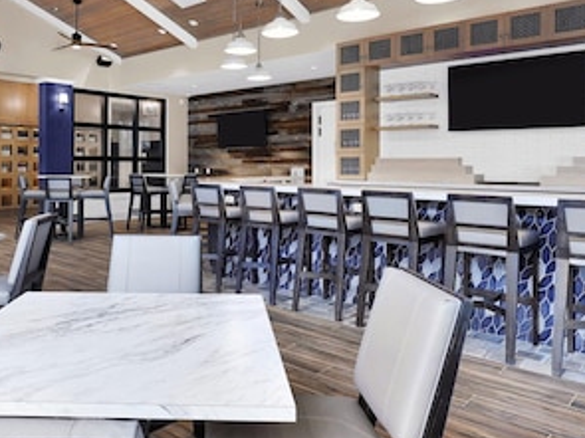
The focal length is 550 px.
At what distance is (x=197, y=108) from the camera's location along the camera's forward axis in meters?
12.0

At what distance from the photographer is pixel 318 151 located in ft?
32.5

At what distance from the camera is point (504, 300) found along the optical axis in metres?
3.74

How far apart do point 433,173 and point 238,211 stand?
3.45 m

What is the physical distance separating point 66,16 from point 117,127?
108 inches

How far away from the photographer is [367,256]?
157 inches

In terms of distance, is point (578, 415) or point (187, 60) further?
point (187, 60)

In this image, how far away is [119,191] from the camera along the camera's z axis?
1130 cm

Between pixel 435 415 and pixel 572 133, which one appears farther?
pixel 572 133

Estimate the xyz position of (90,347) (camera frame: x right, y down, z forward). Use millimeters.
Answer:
(-522, 325, 1368)

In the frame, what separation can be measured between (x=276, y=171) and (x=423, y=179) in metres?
3.83

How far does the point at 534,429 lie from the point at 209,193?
306cm

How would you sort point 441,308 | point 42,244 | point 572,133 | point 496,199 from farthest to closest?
point 572,133 → point 496,199 → point 42,244 → point 441,308

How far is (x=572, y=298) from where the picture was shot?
12.2 ft

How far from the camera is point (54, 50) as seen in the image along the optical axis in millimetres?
9694

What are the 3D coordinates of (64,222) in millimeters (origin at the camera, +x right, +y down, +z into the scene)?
(-3530, 53, 7976)

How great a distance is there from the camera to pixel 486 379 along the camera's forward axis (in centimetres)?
335

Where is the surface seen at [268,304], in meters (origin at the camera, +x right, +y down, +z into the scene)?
(-0.23, 0.67, 4.61)

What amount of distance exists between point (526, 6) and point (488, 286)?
3.80 m

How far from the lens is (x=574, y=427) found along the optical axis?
2845 millimetres

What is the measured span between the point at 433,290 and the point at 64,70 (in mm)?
10401

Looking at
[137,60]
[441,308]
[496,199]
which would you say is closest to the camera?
[441,308]

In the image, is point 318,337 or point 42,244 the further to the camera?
point 318,337
